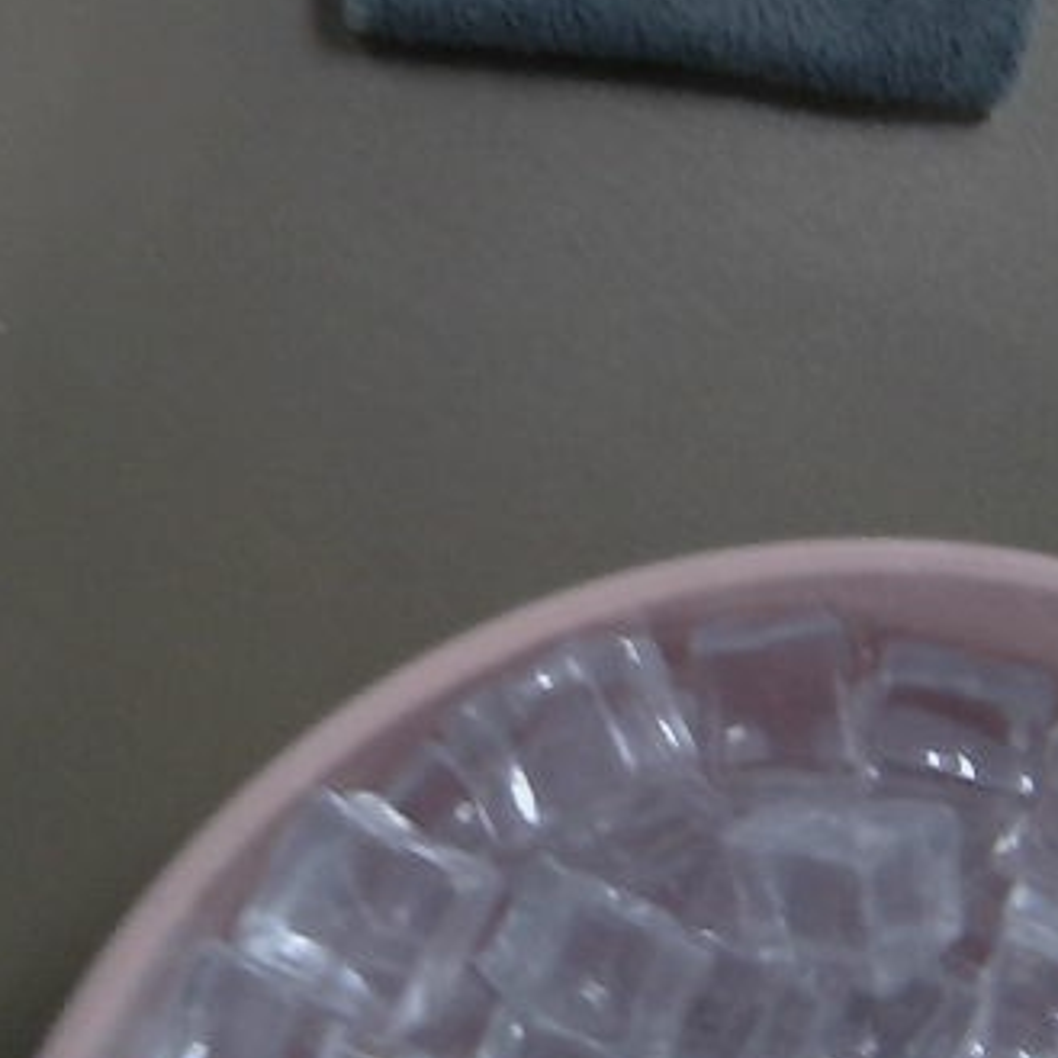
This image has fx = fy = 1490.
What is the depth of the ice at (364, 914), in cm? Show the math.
Actual size ≈ 2.3 cm
Opposite edges: (323, 986), (414, 831)
Size in pixels = √((414 − 323)² + (986 − 831)²) = 180 px
Distance from the camera = focal length × actual size / size in pixels = 1490 × 2.3 / 180 = 19.0 cm
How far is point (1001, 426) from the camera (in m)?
0.269
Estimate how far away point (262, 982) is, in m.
0.188
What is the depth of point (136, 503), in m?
0.263
